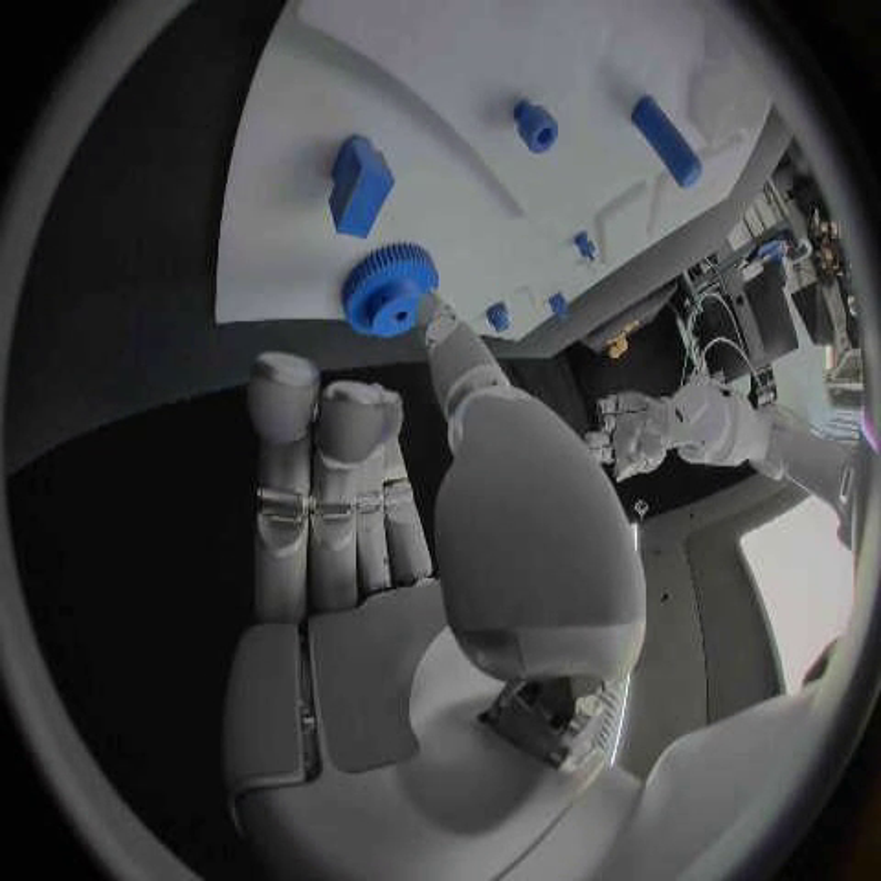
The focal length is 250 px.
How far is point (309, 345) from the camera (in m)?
0.170
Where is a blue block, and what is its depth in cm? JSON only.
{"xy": [362, 178], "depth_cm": 5.6}
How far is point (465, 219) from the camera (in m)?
0.118
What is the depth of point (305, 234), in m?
0.086
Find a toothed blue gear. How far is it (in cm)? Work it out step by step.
Position in the image: (380, 298)
Edge pixels: (362, 332), (413, 245)
Size in the image = √((413 − 362)² + (332 − 245)²) = 101 px
Physical size ≈ 5.4 cm
Depth = focal length × physical size / size in the image = 250 × 5.4 / 101 = 13.4 cm
